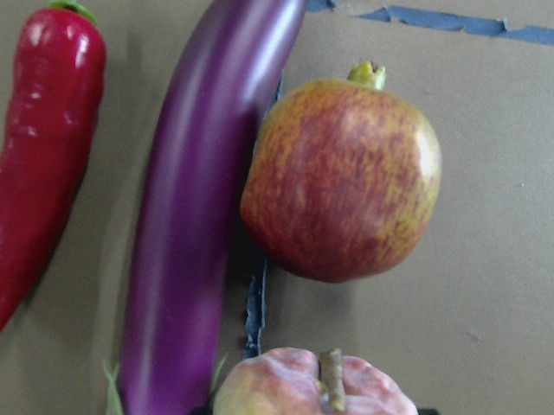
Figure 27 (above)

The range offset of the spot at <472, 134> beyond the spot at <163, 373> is 0.063m.
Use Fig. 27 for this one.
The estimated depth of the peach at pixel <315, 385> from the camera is 0.128m.
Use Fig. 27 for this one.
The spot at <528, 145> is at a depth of 0.214m.
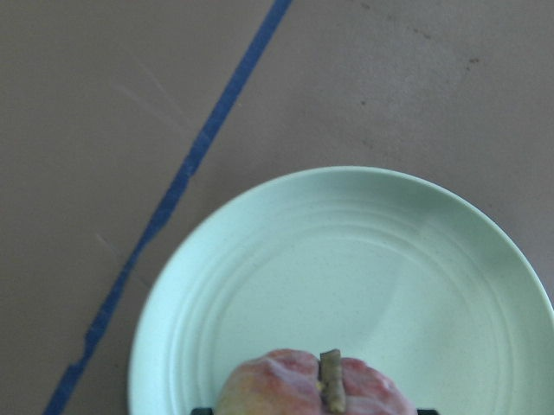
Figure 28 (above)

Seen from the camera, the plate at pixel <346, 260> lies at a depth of 0.234m.
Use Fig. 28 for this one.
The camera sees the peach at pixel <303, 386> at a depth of 0.147m.
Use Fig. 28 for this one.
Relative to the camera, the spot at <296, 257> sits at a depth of 0.234m.
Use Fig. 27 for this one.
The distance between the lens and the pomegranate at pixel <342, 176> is 0.123m.
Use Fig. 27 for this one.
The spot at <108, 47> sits 0.195m from the camera.
